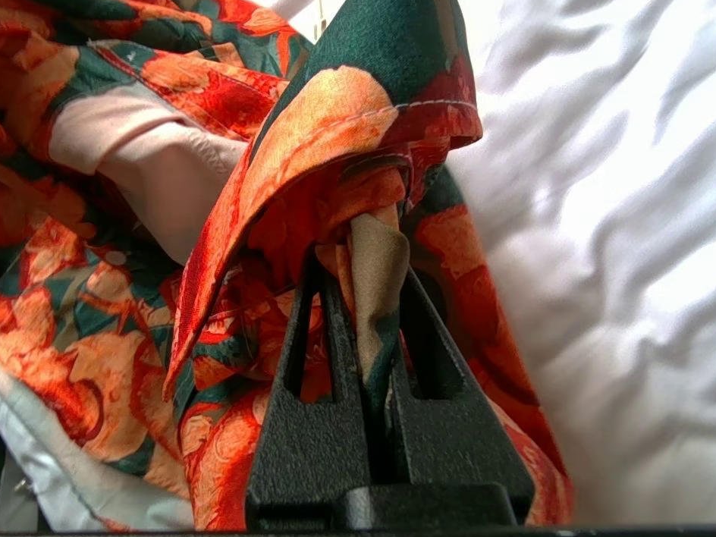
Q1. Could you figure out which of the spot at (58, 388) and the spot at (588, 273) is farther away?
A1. spot at (58, 388)

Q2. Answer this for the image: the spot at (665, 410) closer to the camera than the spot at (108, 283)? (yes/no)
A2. yes

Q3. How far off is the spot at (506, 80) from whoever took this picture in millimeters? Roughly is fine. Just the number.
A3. 272

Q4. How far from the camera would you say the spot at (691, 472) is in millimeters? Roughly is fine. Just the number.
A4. 242

